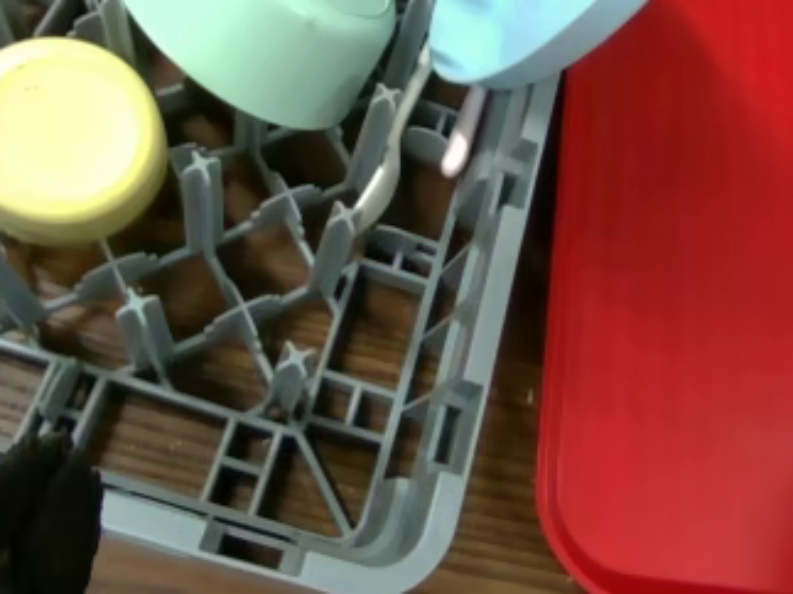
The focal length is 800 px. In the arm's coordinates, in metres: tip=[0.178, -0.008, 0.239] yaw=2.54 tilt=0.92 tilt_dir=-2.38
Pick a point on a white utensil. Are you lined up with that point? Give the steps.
White utensil: at (379, 177)
Going straight down, the gripper lands at: (308, 531)
Error right in the image ≈ 0.013 m
Error up in the image ≈ 0.135 m
Image right, in the arm's axes = (cos(yaw), sin(yaw)) = (cos(2.54), sin(2.54)) = (-0.824, 0.566)
Image up, in the arm's axes = (-sin(yaw), cos(yaw)) = (-0.566, -0.824)
Move = error right × image right + error up × image up = 0.013 × (-0.824, 0.566) + 0.135 × (-0.566, -0.824) = (-0.087, -0.104) m
New position = tip + move = (0.178, -0.008) + (-0.087, -0.104) = (0.091, -0.112) m
Distance to move = √((-0.087)² + (-0.104)²) = 0.136 m
Lined up (within 0.02 m)? 0.136 ≥ 0.02, so no
